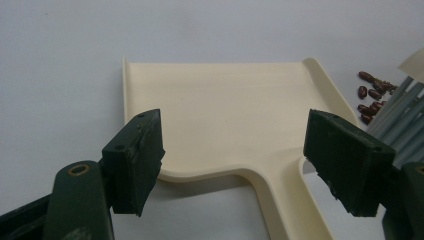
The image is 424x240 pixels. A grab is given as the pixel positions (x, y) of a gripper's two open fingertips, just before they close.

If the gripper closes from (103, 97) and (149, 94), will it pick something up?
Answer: Yes

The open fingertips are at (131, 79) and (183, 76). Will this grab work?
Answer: No

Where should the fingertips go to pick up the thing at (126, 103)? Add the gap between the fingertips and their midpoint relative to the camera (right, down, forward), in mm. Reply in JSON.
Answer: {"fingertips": [[107, 87], [143, 85]], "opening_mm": 26, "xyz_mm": [-64, -25, 162]}

